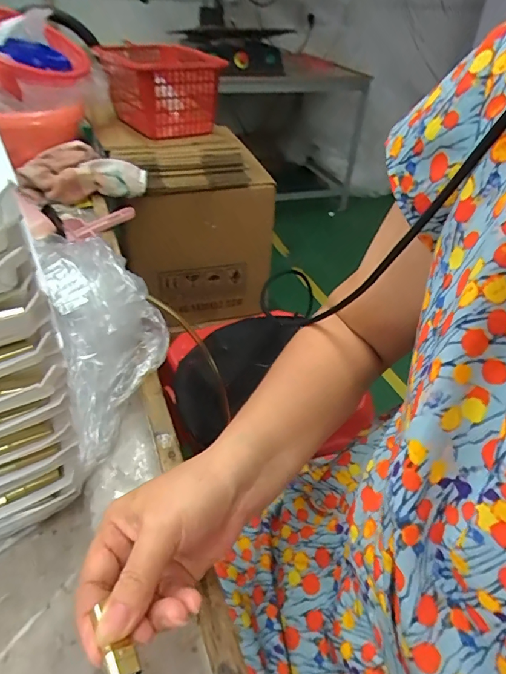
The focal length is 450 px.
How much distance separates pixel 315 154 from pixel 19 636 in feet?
8.71

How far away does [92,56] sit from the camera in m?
0.86

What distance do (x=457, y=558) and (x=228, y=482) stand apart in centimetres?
13.0

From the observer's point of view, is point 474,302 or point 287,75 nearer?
point 474,302

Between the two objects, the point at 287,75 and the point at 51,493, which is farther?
the point at 287,75

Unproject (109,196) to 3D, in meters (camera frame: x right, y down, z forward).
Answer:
(-0.242, -0.236, 0.765)

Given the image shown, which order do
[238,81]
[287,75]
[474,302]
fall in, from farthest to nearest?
[287,75]
[238,81]
[474,302]

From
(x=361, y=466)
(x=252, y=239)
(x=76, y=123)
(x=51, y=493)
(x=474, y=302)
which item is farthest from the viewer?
(x=252, y=239)

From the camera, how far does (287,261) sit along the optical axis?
2150 mm

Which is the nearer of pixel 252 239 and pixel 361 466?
pixel 361 466

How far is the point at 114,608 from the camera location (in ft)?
0.76

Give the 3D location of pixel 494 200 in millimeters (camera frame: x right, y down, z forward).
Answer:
(119, -67, 224)

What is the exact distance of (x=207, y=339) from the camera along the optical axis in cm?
72.2

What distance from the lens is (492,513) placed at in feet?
0.60

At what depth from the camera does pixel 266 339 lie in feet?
2.43

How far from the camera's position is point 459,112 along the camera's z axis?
248 mm

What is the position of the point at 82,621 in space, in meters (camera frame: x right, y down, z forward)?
(-0.088, 0.147, 0.235)

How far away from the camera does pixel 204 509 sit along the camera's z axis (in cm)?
26.0

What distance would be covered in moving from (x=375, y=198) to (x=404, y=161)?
7.635ft

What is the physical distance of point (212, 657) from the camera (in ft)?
0.89

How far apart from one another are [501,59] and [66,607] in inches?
16.50

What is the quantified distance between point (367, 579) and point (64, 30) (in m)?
1.30

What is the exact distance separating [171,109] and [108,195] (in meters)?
0.22
